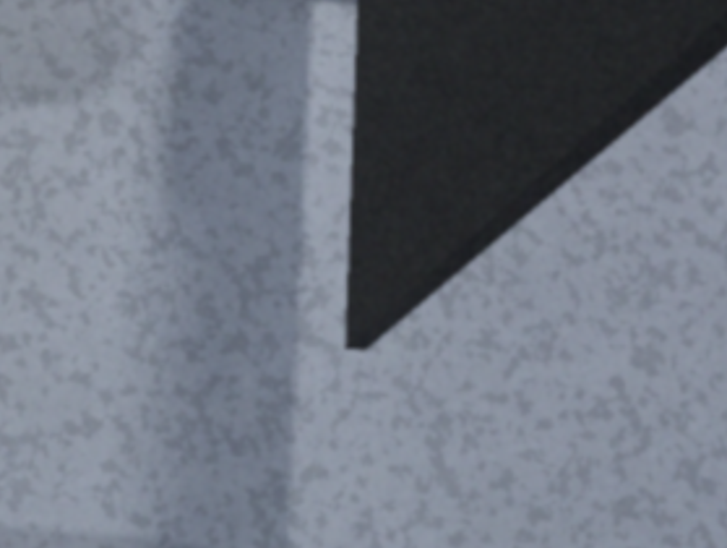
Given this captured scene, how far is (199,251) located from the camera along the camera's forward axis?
0.71 m

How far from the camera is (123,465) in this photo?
67.5 cm

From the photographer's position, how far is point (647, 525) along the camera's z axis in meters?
0.73

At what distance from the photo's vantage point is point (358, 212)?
0.61 m
